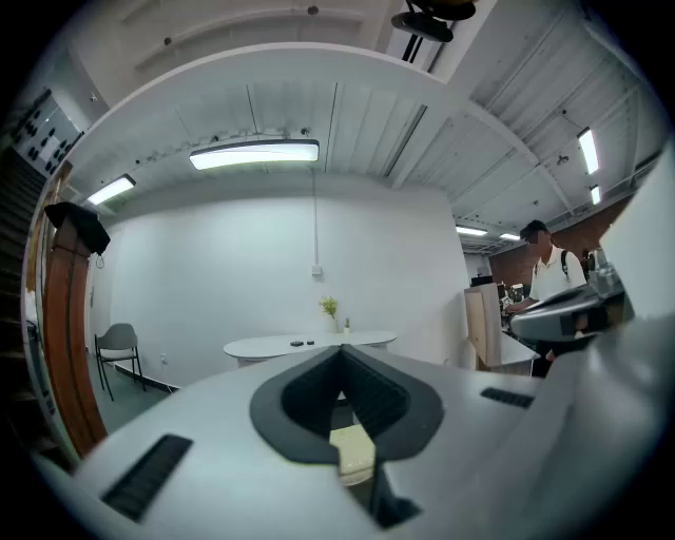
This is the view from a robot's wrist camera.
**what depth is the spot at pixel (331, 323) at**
1428 mm

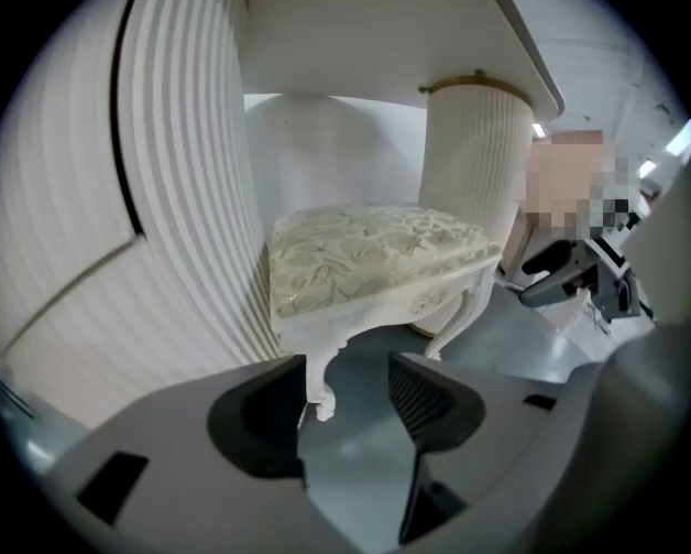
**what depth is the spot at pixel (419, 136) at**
446 mm

